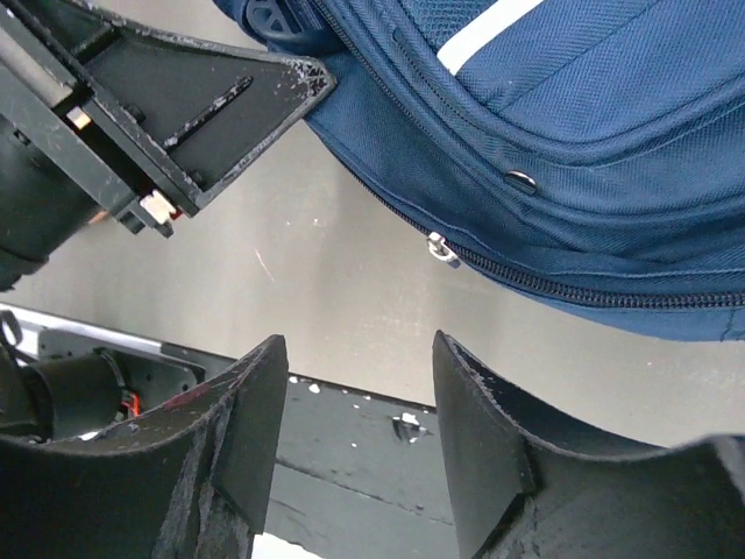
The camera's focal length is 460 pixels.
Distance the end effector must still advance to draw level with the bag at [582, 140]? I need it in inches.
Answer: About 1.8 inches
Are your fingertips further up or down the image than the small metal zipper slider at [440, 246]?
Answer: Down
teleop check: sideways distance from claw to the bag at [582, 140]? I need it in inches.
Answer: Right: 2.8 inches
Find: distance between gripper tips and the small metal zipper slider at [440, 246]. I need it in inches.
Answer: About 2.2 inches
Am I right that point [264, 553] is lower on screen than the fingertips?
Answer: Yes
